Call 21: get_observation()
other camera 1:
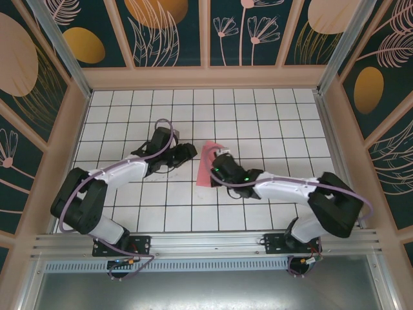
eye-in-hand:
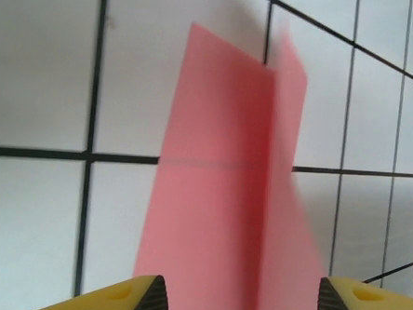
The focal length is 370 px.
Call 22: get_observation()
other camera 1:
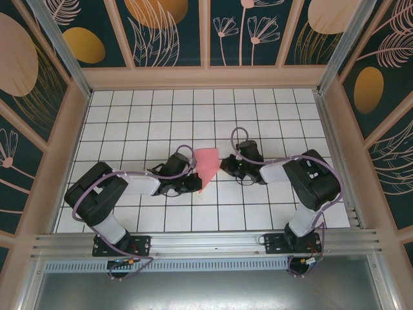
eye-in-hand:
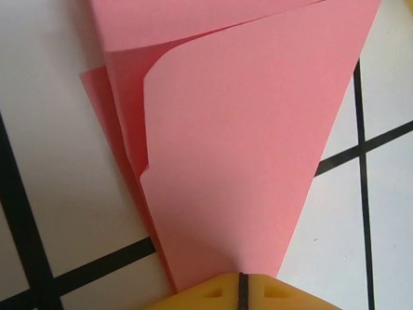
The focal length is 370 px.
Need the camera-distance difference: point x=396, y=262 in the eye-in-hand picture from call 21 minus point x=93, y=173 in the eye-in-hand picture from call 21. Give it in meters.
Point x=396, y=262 in the eye-in-hand picture from call 21 sits deeper in the scene than point x=93, y=173 in the eye-in-hand picture from call 21, by 0.211 m.
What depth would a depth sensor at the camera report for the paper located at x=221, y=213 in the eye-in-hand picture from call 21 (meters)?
The paper located at x=221, y=213 in the eye-in-hand picture from call 21 is at a depth of 0.204 m.
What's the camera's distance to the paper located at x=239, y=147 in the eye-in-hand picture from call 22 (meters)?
The estimated depth of the paper located at x=239, y=147 in the eye-in-hand picture from call 22 from the camera is 0.087 m.
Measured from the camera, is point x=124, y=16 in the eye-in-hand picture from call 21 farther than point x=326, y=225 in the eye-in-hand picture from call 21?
no
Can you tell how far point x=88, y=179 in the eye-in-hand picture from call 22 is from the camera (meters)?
From the lens, point x=88, y=179 in the eye-in-hand picture from call 22 is about 0.071 m away.
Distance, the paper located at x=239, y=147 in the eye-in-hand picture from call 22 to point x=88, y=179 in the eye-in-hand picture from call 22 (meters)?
Measured in 3D, the distance from the paper located at x=239, y=147 in the eye-in-hand picture from call 22 to point x=88, y=179 in the eye-in-hand picture from call 22 is 0.035 m.
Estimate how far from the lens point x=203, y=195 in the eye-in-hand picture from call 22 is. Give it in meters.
The camera sees point x=203, y=195 in the eye-in-hand picture from call 22 at a depth of 0.083 m.
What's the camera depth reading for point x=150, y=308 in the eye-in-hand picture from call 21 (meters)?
Point x=150, y=308 in the eye-in-hand picture from call 21 is at a depth of 0.080 m.
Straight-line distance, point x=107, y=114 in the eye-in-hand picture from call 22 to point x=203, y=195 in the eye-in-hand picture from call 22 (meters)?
The 3D distance between point x=107, y=114 in the eye-in-hand picture from call 22 and point x=203, y=195 in the eye-in-hand picture from call 22 comes to 0.027 m.
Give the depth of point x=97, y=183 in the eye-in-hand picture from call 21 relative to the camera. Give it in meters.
The estimated depth of point x=97, y=183 in the eye-in-hand picture from call 21 from the camera is 0.158 m.
